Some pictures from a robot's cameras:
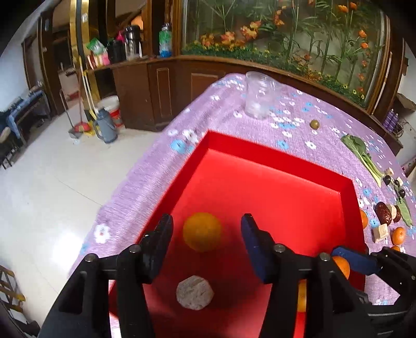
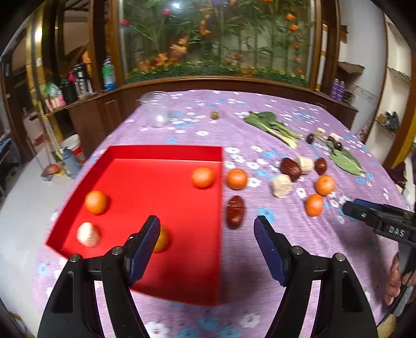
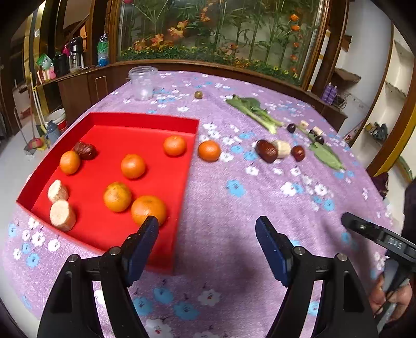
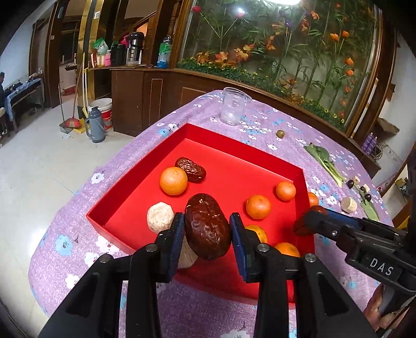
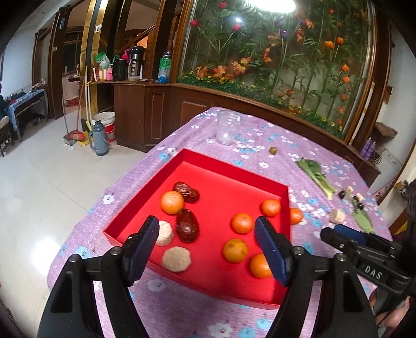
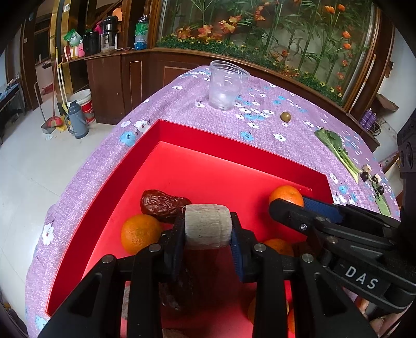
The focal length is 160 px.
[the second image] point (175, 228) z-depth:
19.1 centimeters
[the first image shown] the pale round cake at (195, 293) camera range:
9.4 centimeters
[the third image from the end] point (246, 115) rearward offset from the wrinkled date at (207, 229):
38.2 centimeters
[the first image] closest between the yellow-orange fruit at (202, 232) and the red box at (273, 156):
The yellow-orange fruit
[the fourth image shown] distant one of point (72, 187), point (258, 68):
Point (258, 68)
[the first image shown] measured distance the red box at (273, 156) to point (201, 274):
16.6 centimeters
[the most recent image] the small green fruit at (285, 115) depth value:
31.5 centimeters
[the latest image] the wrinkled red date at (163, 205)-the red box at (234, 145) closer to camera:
The wrinkled red date
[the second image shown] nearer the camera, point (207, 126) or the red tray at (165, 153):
The red tray at (165, 153)
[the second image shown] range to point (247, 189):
24.1 centimeters
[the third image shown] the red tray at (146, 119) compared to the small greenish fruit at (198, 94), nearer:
The red tray
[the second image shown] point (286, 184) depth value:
21.2 centimeters
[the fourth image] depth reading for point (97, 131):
128.4 centimeters
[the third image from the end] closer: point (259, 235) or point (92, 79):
Point (259, 235)
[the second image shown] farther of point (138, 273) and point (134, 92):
Point (134, 92)
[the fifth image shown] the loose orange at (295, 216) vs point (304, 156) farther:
Point (304, 156)
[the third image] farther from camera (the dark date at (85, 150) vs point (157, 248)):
The dark date at (85, 150)
